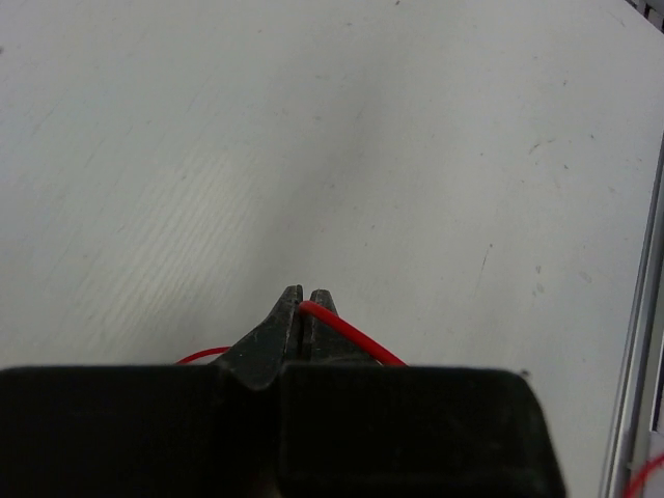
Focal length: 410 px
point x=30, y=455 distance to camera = 3.0 cm.
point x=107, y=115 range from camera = 22.6 cm.
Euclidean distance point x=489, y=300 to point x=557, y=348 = 7.3 cm.
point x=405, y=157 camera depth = 29.1 cm.
